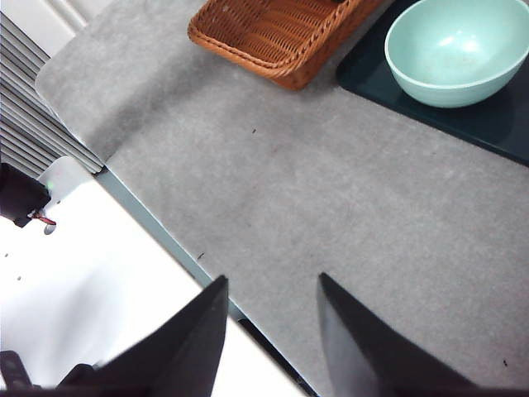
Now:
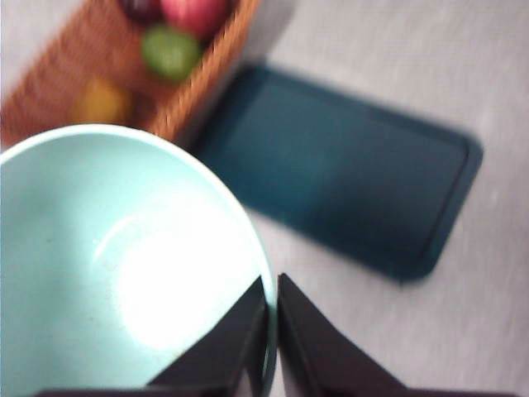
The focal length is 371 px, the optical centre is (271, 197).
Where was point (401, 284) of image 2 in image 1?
out of view
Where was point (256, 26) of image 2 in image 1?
out of view
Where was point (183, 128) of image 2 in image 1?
[343, 39]
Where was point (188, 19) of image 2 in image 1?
out of view
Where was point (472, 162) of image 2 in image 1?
out of view
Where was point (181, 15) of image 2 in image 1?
out of view
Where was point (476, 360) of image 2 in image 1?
out of view
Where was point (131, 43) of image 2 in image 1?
out of view
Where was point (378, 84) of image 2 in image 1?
out of view
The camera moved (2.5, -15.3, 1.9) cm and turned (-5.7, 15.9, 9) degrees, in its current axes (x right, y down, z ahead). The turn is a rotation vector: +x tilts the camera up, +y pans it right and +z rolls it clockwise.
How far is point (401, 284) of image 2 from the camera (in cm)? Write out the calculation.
Same point in image 1: out of view, so can't triangulate
Depth ~ 32.6 cm
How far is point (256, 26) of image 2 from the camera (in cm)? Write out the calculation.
Same point in image 1: out of view, so can't triangulate
Depth ~ 44.5 cm
